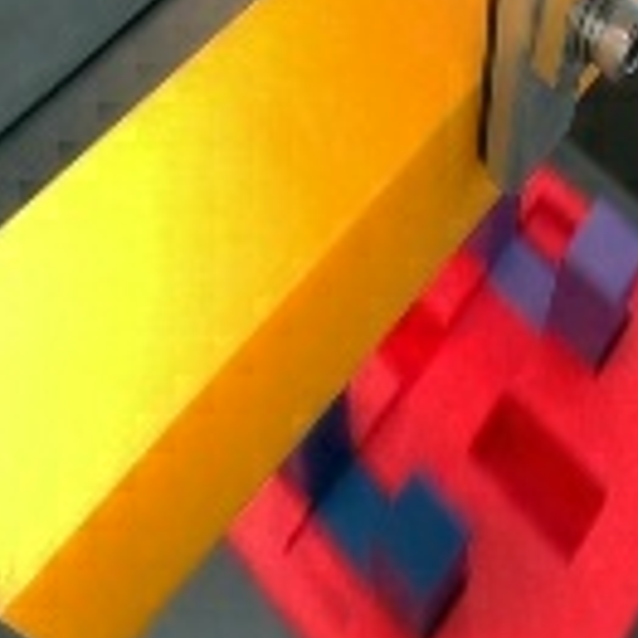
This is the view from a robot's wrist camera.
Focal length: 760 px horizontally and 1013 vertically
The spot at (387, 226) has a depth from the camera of 133mm.
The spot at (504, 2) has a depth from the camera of 117mm.
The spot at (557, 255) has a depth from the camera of 417mm.
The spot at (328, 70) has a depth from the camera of 138mm.
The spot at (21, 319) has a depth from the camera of 121mm.
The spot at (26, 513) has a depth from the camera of 109mm.
